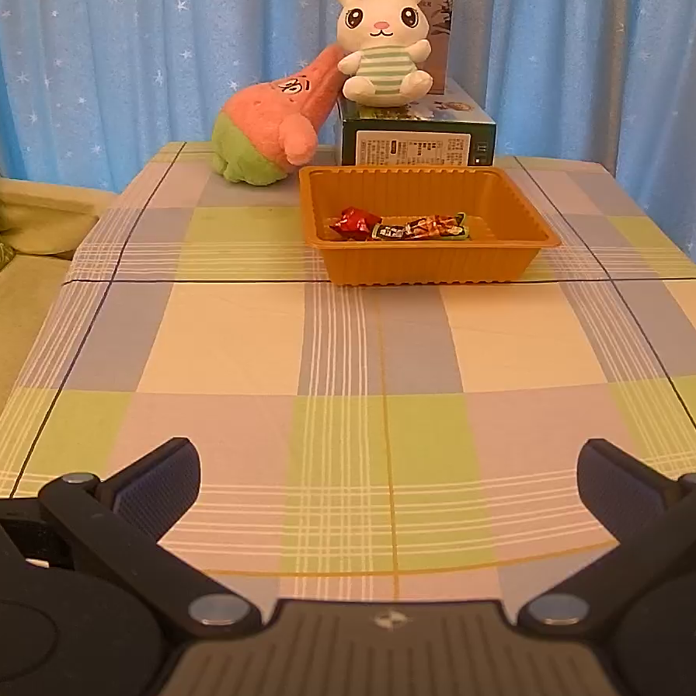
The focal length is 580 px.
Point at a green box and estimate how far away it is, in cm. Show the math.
Position in the image: (445, 128)
Edges: (340, 122), (494, 122)
Apparent span = 494 - 340 = 154 px
Real span: about 20.1 cm
Depth = focal length * real span / apparent span = 580 * 20.1 / 154 = 75.7 cm
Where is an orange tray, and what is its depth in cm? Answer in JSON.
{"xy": [402, 188], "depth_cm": 74.3}
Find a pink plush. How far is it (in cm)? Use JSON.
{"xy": [264, 139], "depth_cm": 75.9}
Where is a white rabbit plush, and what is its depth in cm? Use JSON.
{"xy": [381, 30], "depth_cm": 69.1}
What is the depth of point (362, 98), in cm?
71.2
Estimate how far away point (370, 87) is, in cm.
70.5
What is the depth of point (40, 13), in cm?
105.5
